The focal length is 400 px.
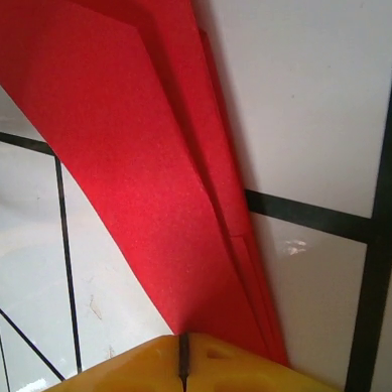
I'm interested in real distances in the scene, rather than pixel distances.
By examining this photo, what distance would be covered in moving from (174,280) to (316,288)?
0.032m

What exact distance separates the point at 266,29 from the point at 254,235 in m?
0.036

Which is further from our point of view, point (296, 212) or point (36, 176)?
point (36, 176)

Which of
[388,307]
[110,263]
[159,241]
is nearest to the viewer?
[388,307]

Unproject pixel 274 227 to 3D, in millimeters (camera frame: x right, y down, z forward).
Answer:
(14, 6, 72)

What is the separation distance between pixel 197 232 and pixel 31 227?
0.329ft

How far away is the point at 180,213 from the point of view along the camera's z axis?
0.080 meters

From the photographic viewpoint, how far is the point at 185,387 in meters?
0.066

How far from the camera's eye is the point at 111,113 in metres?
0.086

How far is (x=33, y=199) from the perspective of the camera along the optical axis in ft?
0.483

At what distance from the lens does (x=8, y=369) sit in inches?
8.99

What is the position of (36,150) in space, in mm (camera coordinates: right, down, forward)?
(-56, -16, 137)

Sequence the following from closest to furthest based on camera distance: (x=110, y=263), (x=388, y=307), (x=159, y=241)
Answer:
(x=388, y=307) < (x=159, y=241) < (x=110, y=263)

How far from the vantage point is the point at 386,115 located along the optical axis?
0.055 m

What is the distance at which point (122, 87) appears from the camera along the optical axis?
0.266ft

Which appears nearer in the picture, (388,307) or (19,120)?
(388,307)

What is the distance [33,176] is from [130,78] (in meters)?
0.080

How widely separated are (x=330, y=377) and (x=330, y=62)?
0.052 m

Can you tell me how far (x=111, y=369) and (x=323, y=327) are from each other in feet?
0.127

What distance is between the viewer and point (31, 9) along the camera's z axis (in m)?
0.093

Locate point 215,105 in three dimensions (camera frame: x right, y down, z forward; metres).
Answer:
(0.003, -0.016, 0.071)

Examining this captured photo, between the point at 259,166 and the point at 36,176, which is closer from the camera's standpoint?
the point at 259,166

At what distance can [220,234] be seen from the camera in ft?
0.246
